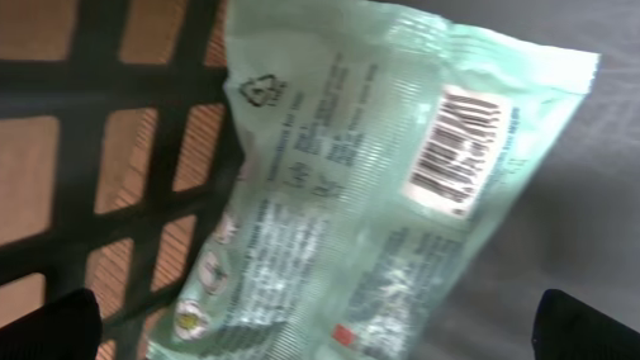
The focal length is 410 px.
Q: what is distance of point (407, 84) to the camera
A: approximately 9.2 cm
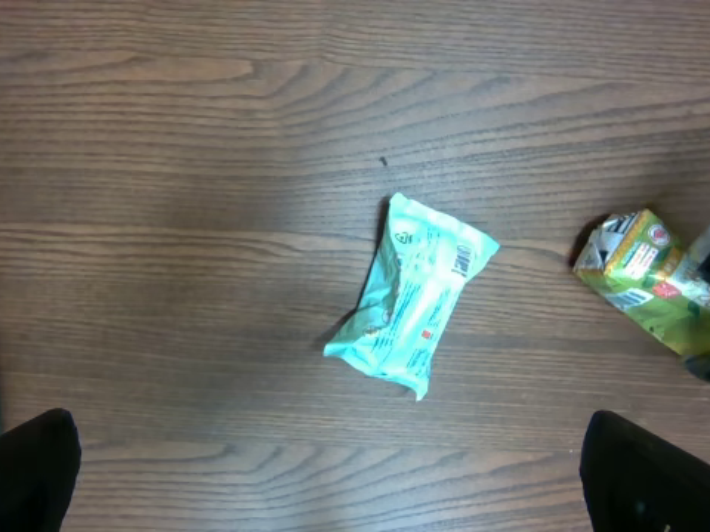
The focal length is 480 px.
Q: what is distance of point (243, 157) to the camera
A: approximately 34.3 cm
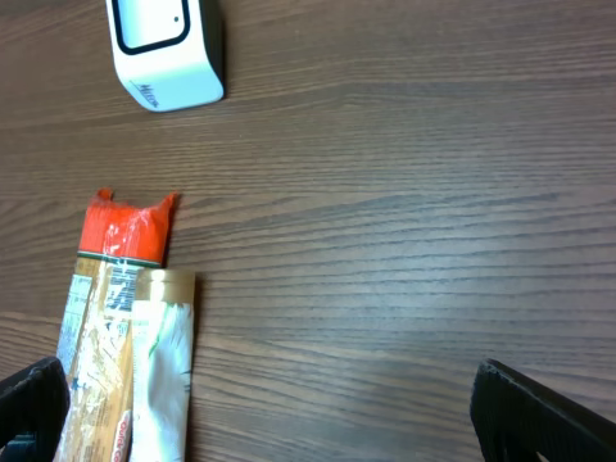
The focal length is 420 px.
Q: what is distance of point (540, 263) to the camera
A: approximately 30.3 cm
